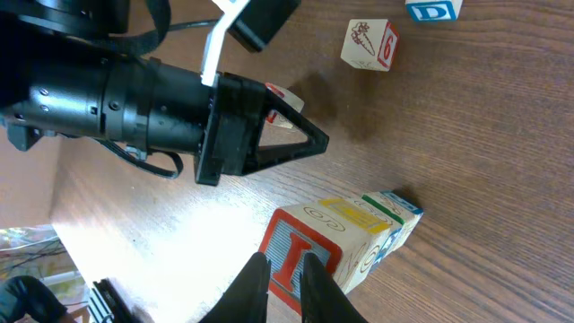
Q1. To aim at the pale block at (371,37), where should the TCP go, across and up or down in m?
A1. 0.063 metres right, 0.065 metres up.

Q2. How much farther forward along the gripper's pointing direction is the pale block at (371,37) than the fingertips in m?
A2. 0.159 metres.

Q3. Tell me whether the jaws would still fall short of the red letter once pushed 0.027 metres along their axis. Answer yes or no.
A3. No.

